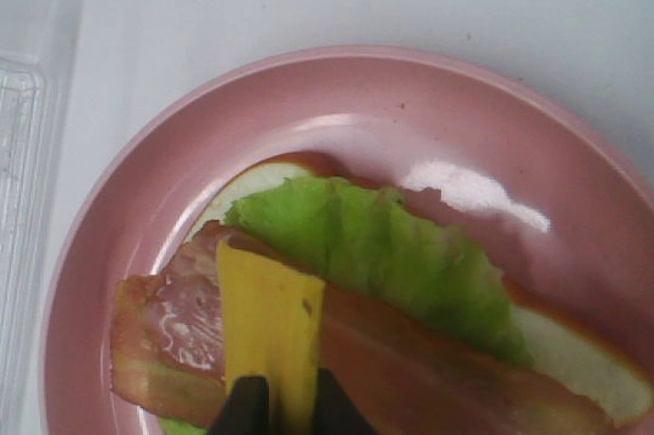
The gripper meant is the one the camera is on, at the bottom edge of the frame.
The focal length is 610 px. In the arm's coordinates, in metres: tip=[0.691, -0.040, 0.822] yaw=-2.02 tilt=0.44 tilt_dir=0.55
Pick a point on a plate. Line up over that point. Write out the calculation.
Plate: at (564, 214)
Spot straight below the gripper: (336, 351)
Error right in the picture ≈ 0.056 m
Error up in the picture ≈ 0.037 m
Picture right, in the arm's axes = (cos(yaw), sin(yaw)) = (cos(-2.02), sin(-2.02)) = (-0.434, -0.901)
Picture up, in the arm's axes = (-sin(yaw), cos(yaw)) = (0.901, -0.434)
Move = error right × picture right + error up × picture up = 0.056 × (-0.434, -0.901) + 0.037 × (0.901, -0.434) = (0.009, -0.067) m
New position = tip + move = (0.691, -0.040) + (0.009, -0.067) = (0.700, -0.107) m
Length of the move = √(0.009² + (-0.067)²) = 0.068 m
Lined up before moving (within 0.02 m)? 0.068 ≥ 0.02, so no
